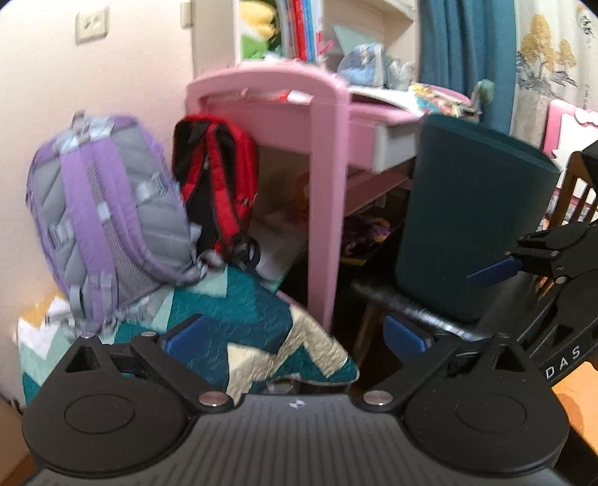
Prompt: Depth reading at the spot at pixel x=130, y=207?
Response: Roughly 47.2cm.

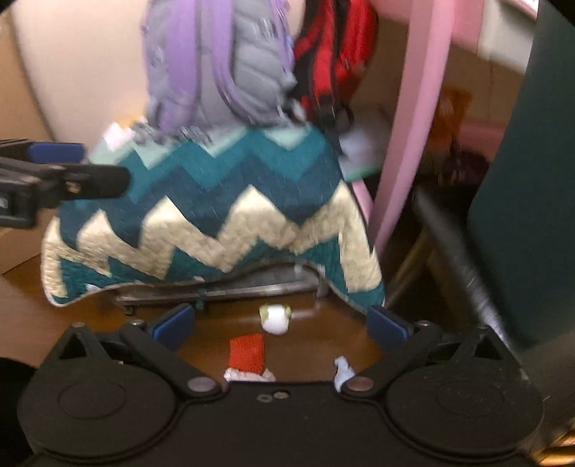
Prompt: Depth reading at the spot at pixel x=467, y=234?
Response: Roughly 26.3cm.

